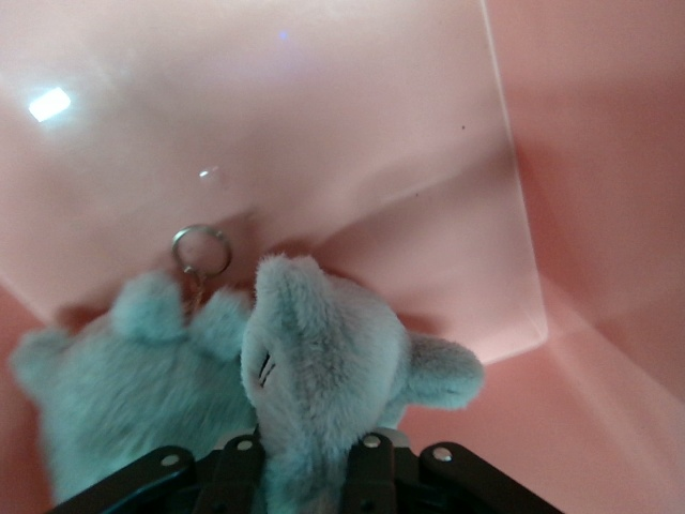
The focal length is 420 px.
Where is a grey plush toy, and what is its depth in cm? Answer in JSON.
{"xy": [334, 368], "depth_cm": 12.5}
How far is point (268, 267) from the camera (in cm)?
13.5
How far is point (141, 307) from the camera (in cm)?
14.5
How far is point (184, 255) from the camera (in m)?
0.177
